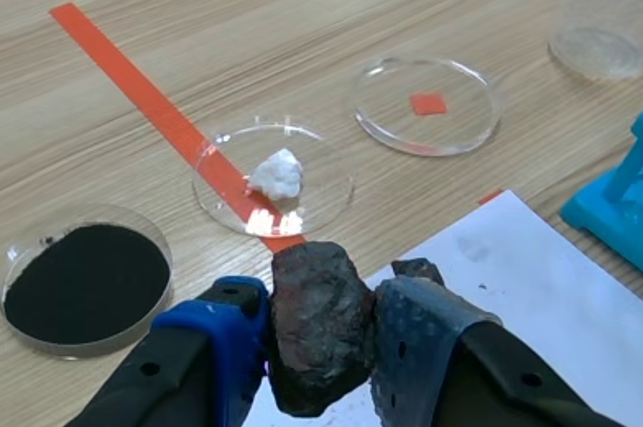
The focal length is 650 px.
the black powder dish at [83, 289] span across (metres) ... 0.085
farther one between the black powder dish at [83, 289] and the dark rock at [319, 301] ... black powder dish
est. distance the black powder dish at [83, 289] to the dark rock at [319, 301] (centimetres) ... 20.2
